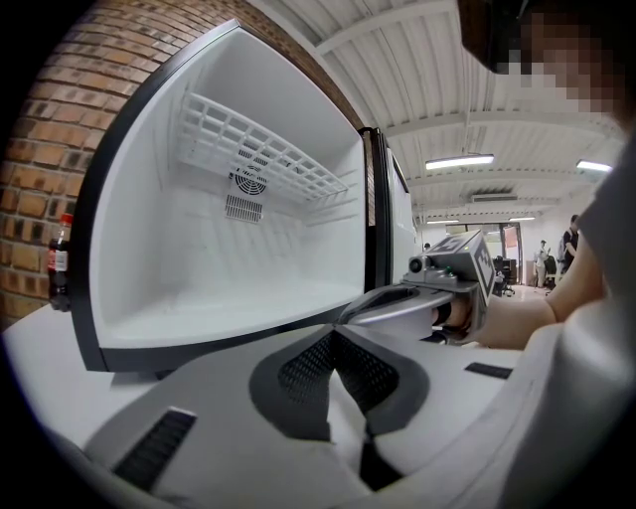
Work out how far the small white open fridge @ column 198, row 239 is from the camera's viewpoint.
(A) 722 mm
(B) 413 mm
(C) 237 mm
C
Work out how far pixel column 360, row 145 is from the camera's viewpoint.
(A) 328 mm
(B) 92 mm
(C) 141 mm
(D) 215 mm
A
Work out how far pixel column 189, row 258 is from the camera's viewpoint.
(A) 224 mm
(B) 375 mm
A
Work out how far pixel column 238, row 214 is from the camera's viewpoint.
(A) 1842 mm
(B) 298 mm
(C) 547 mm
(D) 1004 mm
B
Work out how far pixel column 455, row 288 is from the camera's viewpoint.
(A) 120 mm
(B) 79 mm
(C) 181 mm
A
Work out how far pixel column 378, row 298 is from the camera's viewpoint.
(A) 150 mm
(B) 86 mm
A
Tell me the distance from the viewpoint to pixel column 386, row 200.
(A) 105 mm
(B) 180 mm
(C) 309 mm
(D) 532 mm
C
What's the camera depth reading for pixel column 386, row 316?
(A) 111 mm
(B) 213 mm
A
